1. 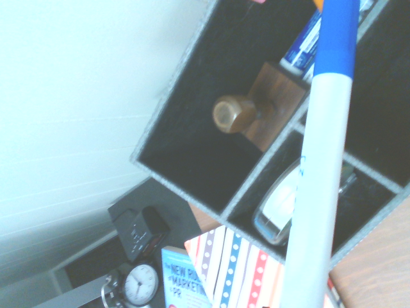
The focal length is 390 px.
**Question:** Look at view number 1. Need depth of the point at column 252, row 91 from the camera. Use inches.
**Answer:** 12.3

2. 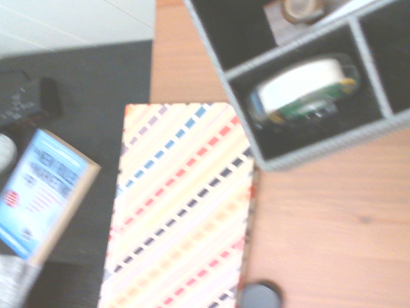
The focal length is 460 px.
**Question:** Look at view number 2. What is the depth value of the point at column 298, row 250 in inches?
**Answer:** 15.0

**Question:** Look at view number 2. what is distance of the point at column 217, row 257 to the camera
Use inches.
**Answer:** 15.9

